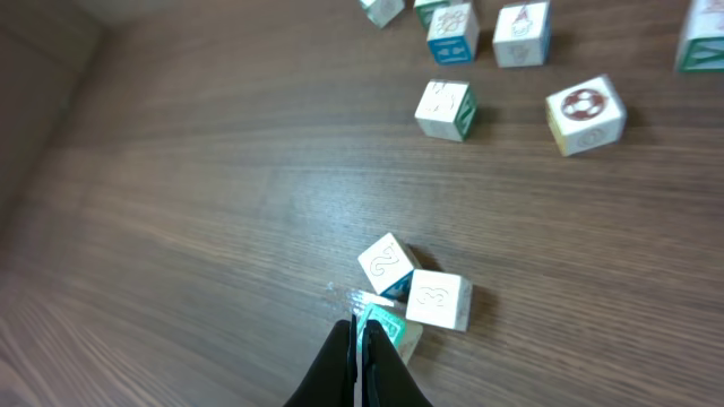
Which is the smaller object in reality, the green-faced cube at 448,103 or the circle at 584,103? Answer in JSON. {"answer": "circle"}
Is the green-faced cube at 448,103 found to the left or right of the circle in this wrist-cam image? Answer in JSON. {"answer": "left"}
